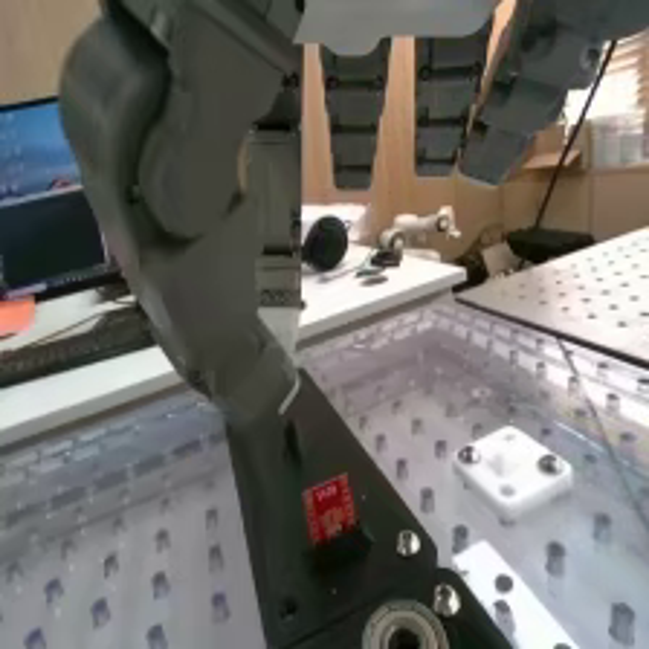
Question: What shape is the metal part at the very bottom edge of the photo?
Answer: A round ring

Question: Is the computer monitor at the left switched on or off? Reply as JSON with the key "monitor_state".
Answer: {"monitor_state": "on"}

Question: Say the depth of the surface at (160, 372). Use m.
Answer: I'd say 0.627 meters.

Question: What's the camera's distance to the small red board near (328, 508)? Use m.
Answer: 0.163 meters.

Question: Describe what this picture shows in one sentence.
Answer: A dark grey robotic hand or gripper is seen close up above a clear surface dotted with holes, with a white desk, a monitor and a keyboard behind it.

